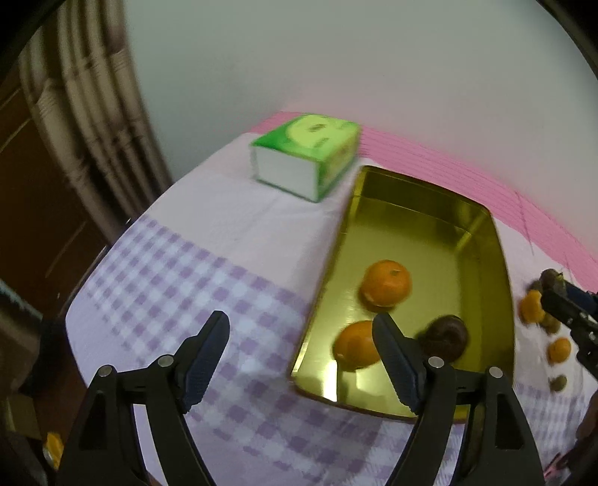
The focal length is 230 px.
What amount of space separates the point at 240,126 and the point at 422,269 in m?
0.59

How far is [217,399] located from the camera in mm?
144

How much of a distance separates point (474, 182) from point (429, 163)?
97 millimetres

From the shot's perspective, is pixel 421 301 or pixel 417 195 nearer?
pixel 421 301

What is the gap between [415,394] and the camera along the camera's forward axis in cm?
6.0

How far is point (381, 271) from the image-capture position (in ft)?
0.59

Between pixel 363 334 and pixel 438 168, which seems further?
pixel 438 168

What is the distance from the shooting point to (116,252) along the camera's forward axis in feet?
0.76

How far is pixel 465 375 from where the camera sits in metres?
0.06

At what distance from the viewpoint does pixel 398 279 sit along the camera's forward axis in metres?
0.17

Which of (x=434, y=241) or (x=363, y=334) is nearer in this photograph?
(x=363, y=334)

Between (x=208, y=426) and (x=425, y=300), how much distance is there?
22.1 cm

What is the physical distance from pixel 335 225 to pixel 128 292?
24.7 cm

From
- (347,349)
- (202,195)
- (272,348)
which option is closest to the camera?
(347,349)

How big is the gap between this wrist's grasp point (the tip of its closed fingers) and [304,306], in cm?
6.4

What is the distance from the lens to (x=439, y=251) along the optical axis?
23.0 centimetres

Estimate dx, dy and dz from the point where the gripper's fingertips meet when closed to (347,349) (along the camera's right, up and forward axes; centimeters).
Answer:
(3.3, -3.3, 2.0)

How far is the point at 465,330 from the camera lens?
147 millimetres

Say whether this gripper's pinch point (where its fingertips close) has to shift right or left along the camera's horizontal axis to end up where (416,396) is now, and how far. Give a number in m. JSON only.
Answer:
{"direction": "right", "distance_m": 0.040}

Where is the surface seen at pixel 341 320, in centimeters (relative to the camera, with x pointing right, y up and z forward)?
(3.5, -5.7, 18.7)

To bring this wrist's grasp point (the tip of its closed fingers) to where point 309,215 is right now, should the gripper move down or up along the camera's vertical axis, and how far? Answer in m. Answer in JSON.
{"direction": "up", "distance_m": 0.077}

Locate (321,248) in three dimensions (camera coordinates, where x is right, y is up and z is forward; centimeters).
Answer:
(2.2, 0.5, 23.2)

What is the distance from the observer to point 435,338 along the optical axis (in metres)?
0.15

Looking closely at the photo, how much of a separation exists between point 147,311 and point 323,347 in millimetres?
174

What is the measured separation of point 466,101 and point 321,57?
0.965 feet

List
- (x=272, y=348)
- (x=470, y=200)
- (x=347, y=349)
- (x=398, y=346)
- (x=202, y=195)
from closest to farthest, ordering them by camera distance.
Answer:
(x=398, y=346)
(x=347, y=349)
(x=272, y=348)
(x=470, y=200)
(x=202, y=195)

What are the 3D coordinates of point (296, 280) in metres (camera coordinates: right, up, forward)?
(-0.004, -0.025, 0.208)
